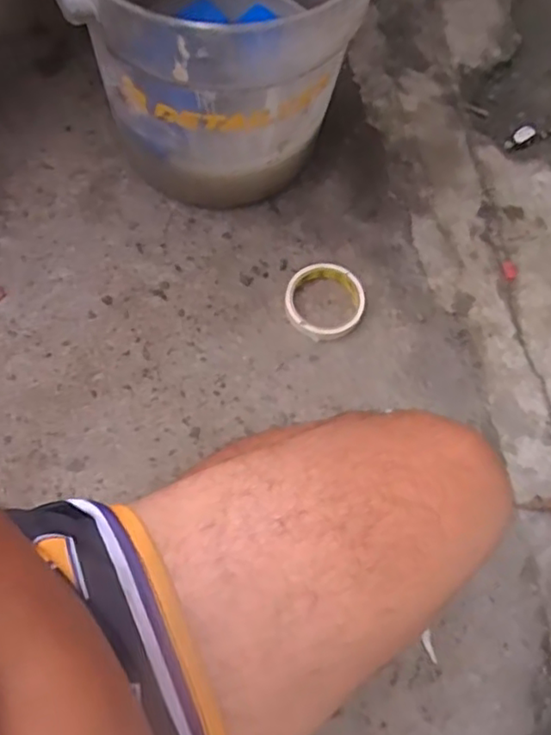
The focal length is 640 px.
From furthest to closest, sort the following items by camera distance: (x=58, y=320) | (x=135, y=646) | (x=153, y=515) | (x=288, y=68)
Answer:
(x=58, y=320), (x=288, y=68), (x=153, y=515), (x=135, y=646)

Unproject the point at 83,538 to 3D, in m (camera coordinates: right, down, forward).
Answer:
(-0.123, 0.109, 0.398)

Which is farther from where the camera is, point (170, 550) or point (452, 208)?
point (452, 208)

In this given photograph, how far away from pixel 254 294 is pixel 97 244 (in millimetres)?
205

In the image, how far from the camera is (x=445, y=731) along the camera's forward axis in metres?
0.616

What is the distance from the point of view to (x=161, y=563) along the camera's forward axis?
37.2cm

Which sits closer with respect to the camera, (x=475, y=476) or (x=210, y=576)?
(x=210, y=576)

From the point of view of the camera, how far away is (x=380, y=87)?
2.750 ft

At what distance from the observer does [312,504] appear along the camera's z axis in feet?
1.299

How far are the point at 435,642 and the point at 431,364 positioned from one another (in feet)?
0.957

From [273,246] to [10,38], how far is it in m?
0.494

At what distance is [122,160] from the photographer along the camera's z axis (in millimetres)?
805

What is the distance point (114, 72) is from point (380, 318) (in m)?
0.392

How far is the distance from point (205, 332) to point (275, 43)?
0.325 metres

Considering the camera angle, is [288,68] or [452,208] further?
[452,208]

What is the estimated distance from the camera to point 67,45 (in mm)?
877

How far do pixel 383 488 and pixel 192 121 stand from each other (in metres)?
0.417

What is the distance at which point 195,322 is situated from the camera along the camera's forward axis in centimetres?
74.8

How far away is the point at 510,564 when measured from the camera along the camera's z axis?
66.9 centimetres

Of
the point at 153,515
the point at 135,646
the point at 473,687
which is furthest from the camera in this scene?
the point at 473,687

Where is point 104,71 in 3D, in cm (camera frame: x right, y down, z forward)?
(-17.2, -29.6, 62.5)

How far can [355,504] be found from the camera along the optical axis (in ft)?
1.319

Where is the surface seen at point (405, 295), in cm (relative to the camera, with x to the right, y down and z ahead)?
(15.1, -8.4, 77.0)
